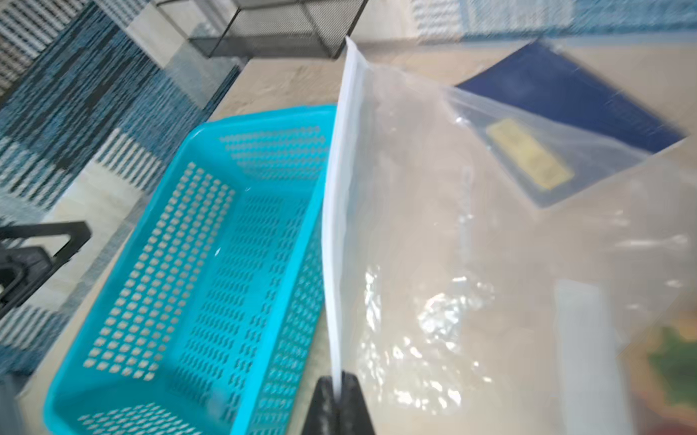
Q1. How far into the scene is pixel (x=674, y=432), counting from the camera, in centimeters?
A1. 22.0 centimeters

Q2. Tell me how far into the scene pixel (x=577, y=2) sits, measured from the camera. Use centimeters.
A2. 38.6 centimeters

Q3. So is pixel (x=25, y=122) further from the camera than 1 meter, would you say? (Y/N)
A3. N

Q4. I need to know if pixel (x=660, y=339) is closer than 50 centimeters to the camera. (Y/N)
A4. Y

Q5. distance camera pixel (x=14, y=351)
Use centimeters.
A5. 58.0 centimeters

